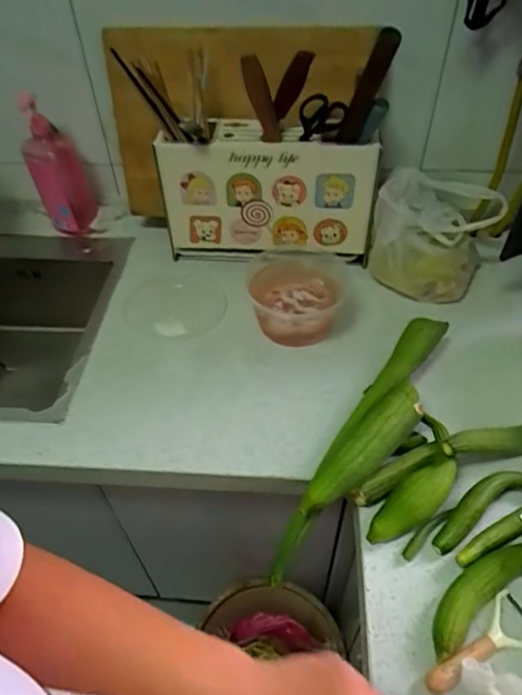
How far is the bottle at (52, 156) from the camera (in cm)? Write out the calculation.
Endpoints: (24, 93), (84, 234)
Physical size ≈ 28.7 cm
Size in the image = √((84 - 24)² + (234 - 93)²) = 153 px
Focal length ≈ 510 px
Distance from the camera = focal length × physical size / size in the image = 510 × 28.7 / 153 = 95.7 cm
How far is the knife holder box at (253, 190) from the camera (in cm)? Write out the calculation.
Endpoints: (160, 185), (377, 187)
Physical size ≈ 37.9 cm
Size in the image = √((377 - 160)² + (187 - 185)²) = 217 px
Distance from the camera = focal length × physical size / size in the image = 510 × 37.9 / 217 = 89.1 cm
